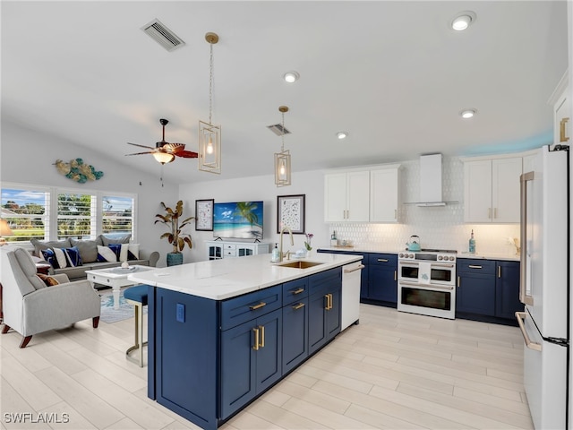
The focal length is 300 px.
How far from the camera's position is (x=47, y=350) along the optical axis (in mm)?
3176

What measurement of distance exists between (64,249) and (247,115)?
4471mm

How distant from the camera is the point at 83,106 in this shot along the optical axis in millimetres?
4836

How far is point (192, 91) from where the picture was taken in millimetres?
3932

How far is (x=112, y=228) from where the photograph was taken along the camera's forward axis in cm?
725

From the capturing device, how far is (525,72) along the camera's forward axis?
115 inches

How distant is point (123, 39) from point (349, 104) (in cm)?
266

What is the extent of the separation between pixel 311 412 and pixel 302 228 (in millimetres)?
4387

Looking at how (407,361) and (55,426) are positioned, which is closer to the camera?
(55,426)

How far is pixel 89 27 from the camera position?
9.86 feet

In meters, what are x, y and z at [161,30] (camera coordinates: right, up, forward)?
(-1.20, 1.77, 2.87)

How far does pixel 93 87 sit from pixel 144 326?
11.1 feet

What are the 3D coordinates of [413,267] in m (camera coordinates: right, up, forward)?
(1.98, -0.82, 4.67)

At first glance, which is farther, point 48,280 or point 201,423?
point 48,280

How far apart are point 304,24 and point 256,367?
2.88 metres

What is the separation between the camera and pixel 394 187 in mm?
5102

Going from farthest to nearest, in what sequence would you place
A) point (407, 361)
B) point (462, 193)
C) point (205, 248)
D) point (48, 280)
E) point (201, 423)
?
point (205, 248) > point (462, 193) > point (48, 280) > point (407, 361) > point (201, 423)

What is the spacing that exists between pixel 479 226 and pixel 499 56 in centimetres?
279

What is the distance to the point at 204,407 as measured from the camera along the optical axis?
78.7 inches

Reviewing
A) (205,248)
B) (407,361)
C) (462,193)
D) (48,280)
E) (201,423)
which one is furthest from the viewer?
(205,248)

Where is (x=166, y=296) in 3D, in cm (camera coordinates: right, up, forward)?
(-89, -60, 221)

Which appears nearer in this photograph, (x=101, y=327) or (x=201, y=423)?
(x=201, y=423)

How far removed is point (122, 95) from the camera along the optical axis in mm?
4289
